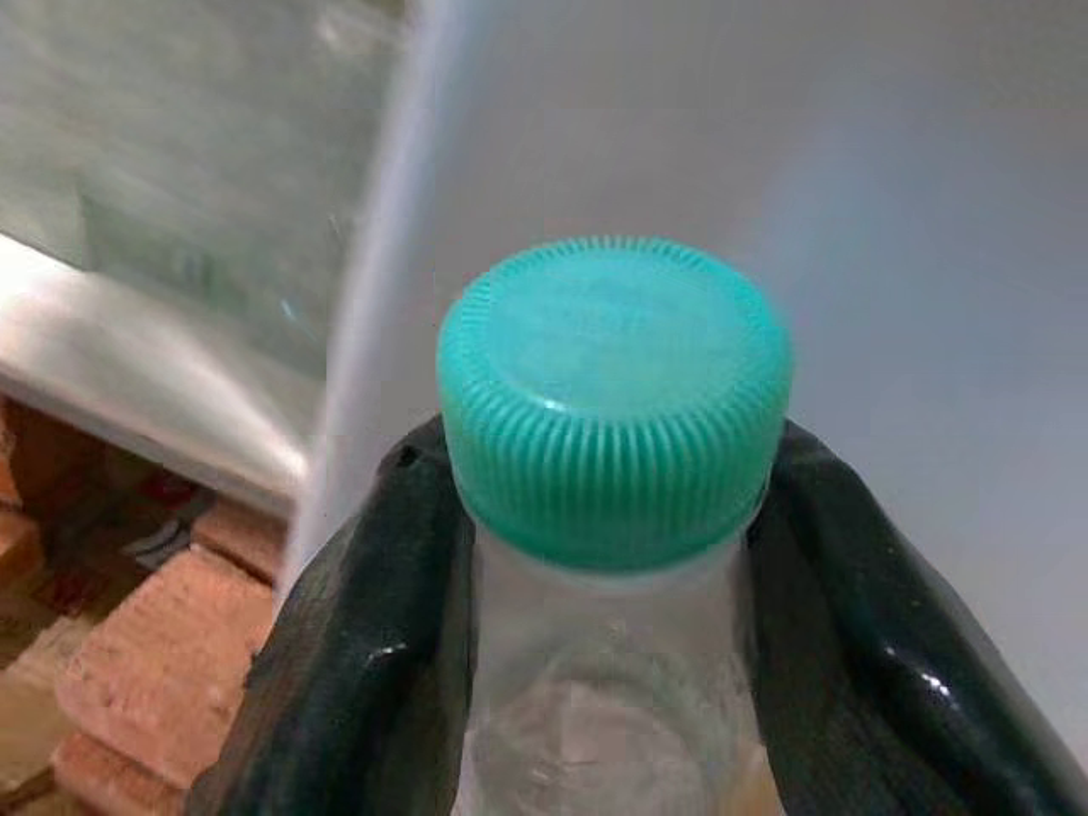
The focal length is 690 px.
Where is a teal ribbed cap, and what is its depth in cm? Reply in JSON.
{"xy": [612, 396], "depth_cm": 6.1}
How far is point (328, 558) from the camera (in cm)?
6.7
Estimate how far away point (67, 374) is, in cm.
34.1
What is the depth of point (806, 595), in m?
0.064
